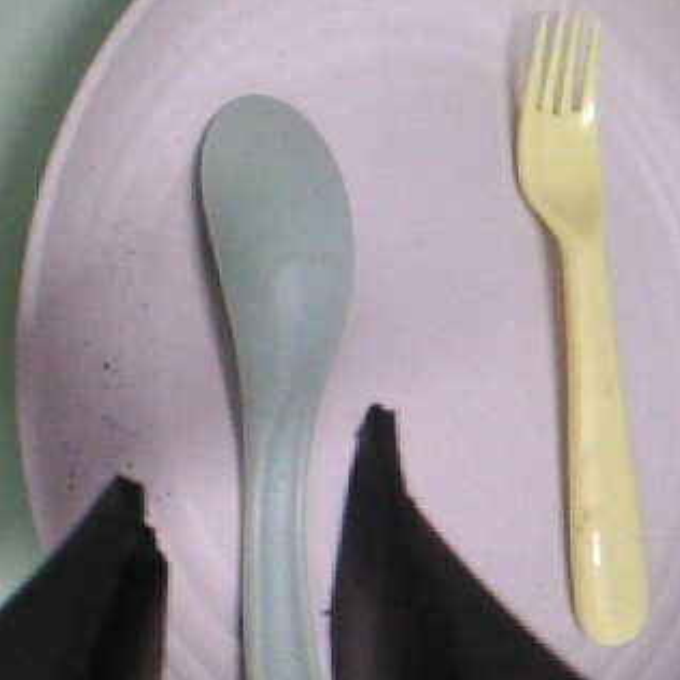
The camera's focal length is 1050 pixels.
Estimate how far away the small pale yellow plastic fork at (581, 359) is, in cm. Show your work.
True span: about 16.1 cm
Endpoints: (550, 19), (607, 642)
Apparent span = sqrt((607 - 550)^2 + (642 - 19)^2) = 626 px
Distance from the camera = focal length * true span / apparent span = 1050 * 16.1 / 626 = 27.0 cm
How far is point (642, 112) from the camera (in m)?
0.292
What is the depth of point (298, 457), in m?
0.229
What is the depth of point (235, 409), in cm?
22.4
